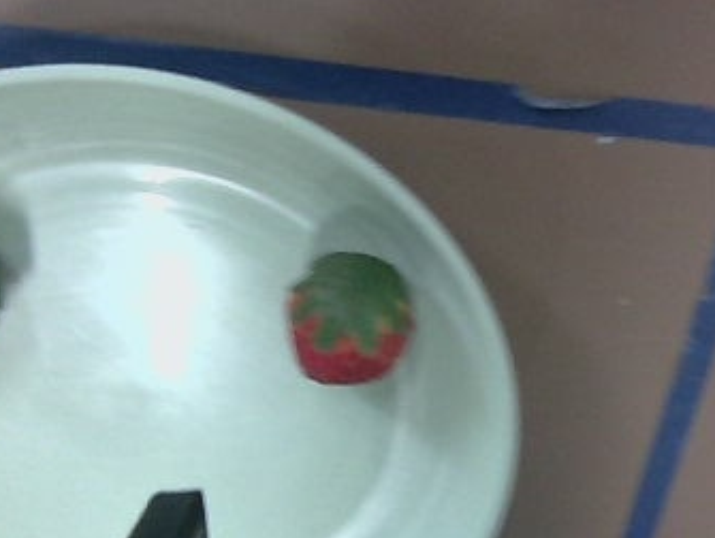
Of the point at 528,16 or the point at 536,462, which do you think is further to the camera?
the point at 536,462

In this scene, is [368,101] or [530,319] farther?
[530,319]

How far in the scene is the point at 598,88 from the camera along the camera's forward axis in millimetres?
231

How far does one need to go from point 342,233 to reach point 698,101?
0.090 m

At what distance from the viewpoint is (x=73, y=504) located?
0.927ft

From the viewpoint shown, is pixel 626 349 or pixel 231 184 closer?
pixel 231 184

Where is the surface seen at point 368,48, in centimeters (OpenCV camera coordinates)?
(0.3, -5.1, 22.9)

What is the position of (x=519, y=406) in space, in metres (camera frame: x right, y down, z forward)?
(0.045, 0.038, 0.272)

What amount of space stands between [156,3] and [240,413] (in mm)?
107

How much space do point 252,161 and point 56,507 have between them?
0.121 m

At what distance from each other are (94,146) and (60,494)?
0.106 meters

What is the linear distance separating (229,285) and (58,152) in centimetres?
5.1

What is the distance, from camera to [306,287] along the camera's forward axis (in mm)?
232

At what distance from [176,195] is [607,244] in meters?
0.106

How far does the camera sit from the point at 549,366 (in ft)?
0.870

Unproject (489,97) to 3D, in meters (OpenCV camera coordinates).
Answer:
(0.031, -0.040, 0.233)

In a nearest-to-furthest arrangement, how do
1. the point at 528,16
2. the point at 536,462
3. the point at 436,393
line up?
the point at 528,16
the point at 436,393
the point at 536,462

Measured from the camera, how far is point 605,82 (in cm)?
23.0

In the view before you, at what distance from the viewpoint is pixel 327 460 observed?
272 millimetres

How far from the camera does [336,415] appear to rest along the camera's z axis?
26.6 centimetres

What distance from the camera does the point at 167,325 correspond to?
257 mm

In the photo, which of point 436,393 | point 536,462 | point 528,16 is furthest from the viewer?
point 536,462

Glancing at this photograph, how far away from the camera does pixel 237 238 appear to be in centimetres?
24.4
